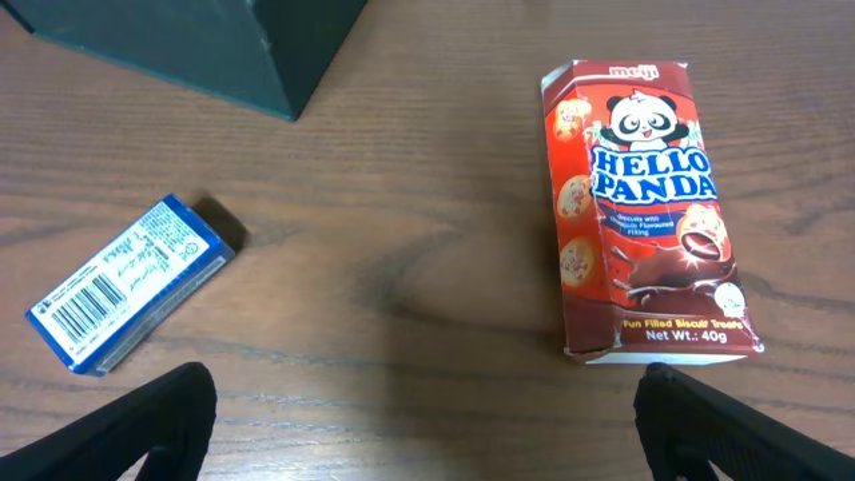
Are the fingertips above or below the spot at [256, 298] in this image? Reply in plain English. The fingertips appear below the spot at [256, 298] in the image.
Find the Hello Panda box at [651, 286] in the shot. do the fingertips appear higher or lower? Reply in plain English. The fingertips are lower in the shot.
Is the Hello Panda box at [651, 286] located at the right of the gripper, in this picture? Yes.
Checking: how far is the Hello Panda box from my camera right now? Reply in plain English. The depth of the Hello Panda box is 0.171 metres.
